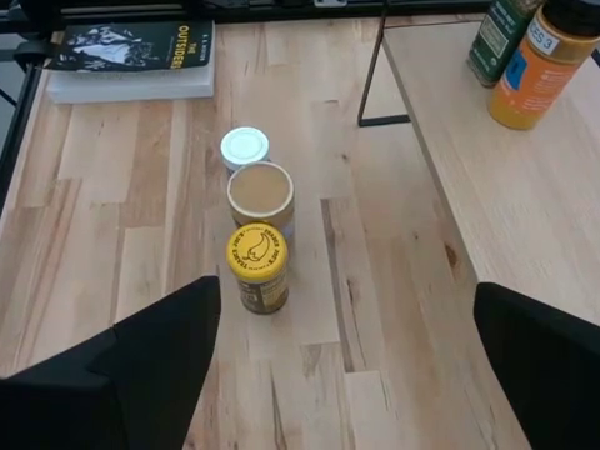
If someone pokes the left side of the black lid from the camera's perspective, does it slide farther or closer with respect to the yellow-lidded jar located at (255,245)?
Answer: farther
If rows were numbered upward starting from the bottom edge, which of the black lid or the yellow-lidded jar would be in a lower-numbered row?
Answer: the yellow-lidded jar
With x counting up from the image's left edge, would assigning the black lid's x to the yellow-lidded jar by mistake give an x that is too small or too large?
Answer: too large
